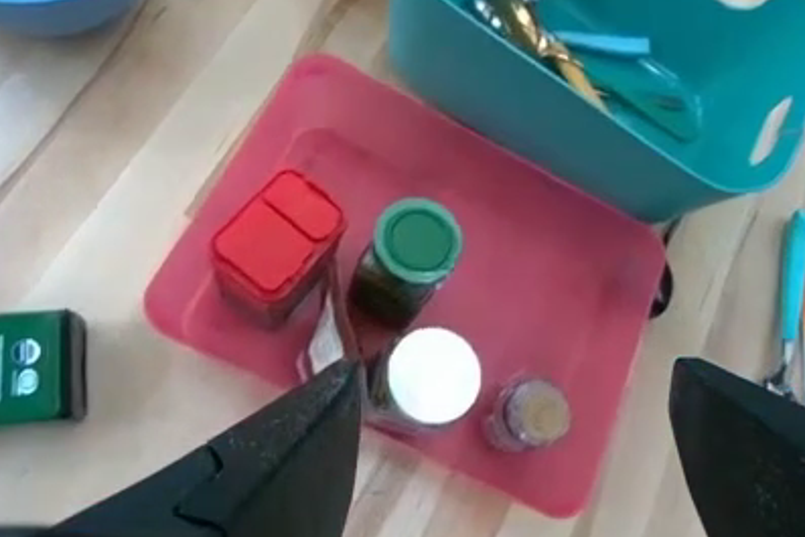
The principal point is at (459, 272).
how far away is the green-lidded jar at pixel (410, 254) from the gripper's fingertips in x, y and z? use m and camera axes x right, y down, z forward, measuring from the fingertips.
=> -0.034, -0.028, 0.209
